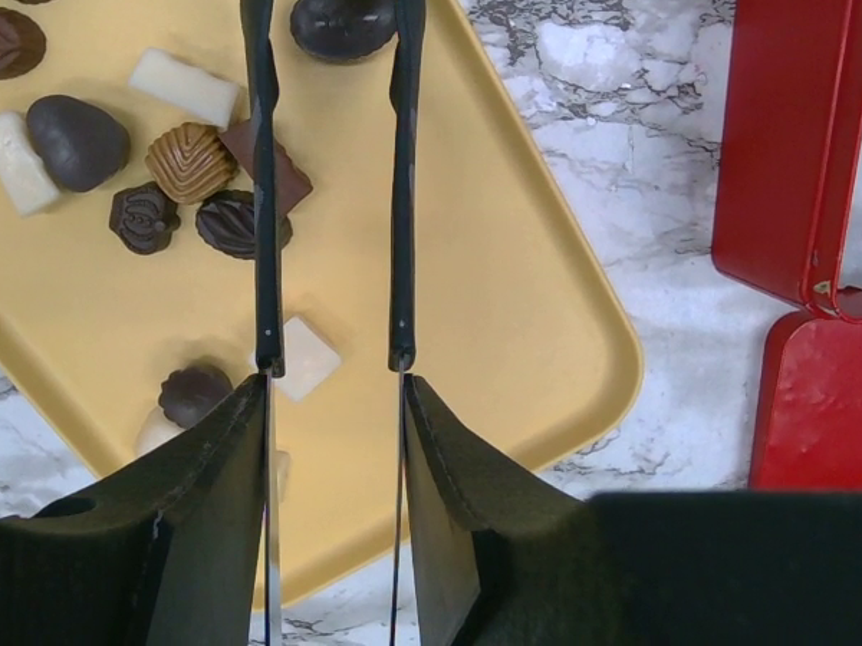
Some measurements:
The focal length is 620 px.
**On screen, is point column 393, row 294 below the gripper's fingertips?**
no

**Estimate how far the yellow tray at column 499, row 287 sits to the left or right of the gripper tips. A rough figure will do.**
right: 62 mm

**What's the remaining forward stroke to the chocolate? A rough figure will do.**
98 mm

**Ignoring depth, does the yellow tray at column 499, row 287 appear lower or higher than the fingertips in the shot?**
higher

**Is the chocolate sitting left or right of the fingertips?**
left

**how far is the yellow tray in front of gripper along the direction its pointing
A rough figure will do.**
87 mm

